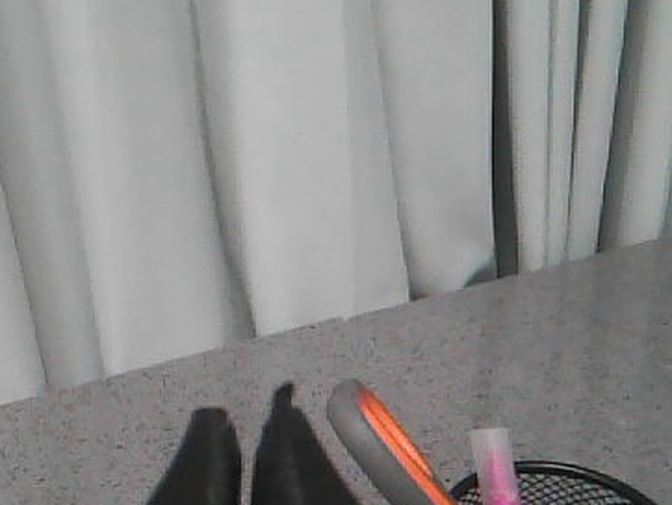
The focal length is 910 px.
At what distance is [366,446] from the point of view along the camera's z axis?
28.9cm

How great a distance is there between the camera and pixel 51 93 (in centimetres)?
52.9

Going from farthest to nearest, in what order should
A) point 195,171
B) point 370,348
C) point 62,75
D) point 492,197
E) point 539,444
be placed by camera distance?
point 492,197 > point 370,348 > point 195,171 > point 539,444 > point 62,75

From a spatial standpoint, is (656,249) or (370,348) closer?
(370,348)

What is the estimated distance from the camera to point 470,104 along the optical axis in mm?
709

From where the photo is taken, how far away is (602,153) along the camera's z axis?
78.8 cm

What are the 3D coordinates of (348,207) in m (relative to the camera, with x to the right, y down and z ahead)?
(0.008, -0.032, 0.645)

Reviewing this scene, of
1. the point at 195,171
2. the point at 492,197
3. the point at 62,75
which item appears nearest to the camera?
the point at 62,75

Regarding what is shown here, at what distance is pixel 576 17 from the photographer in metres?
0.712

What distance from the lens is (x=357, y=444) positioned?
290mm

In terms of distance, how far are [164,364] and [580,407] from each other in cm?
27.1

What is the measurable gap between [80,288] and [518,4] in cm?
37.6

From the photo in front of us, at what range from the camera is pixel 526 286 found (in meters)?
0.734

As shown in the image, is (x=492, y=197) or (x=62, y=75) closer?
(x=62, y=75)

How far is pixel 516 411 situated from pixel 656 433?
0.078m

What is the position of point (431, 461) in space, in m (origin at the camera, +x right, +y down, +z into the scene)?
(0.054, 0.119, 0.539)

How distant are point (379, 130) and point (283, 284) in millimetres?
129

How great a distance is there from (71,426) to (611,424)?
1.077 feet

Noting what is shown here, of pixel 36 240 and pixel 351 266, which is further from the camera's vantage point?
pixel 351 266

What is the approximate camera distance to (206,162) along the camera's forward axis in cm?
62.1

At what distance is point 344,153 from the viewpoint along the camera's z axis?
2.045 ft

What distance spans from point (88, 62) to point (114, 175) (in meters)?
0.075

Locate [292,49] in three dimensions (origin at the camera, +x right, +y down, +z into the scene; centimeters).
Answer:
(-2.8, -13.0, 58.0)
